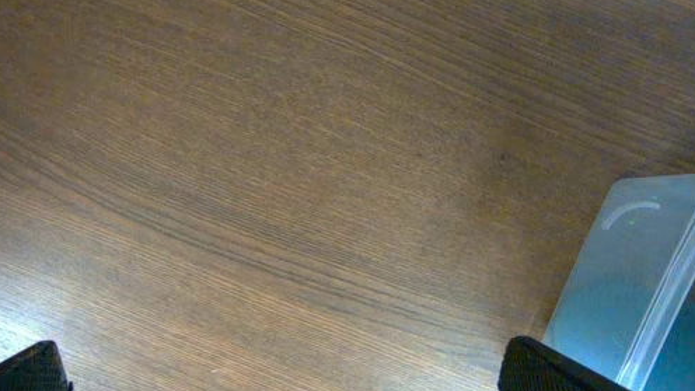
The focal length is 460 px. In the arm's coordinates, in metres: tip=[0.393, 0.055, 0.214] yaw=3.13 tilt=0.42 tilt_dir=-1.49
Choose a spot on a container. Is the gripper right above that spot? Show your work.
Container: at (643, 318)
Spot straight below the gripper: (298, 238)
Gap right in the picture ≈ 0.162 m
Gap up in the picture ≈ -0.023 m
Picture right, in the arm's axes = (cos(yaw), sin(yaw)) = (cos(3.13), sin(3.13)) = (-1.000, 0.012)
Picture up, in the arm's axes = (-sin(yaw), cos(yaw)) = (-0.012, -1.000)
Move = gap right × picture right + gap up × picture up = 0.162 × (-1.000, 0.012) + (-0.023) × (-0.012, -1.000) = (-0.162, 0.025) m
Target = tip + move = (0.393, 0.055) + (-0.162, 0.025) = (0.231, 0.080) m
Distance to move = √((-0.162)² + 0.025²) = 0.164 m
Lined up (within 0.02 m)? 0.164 ≥ 0.02, so no
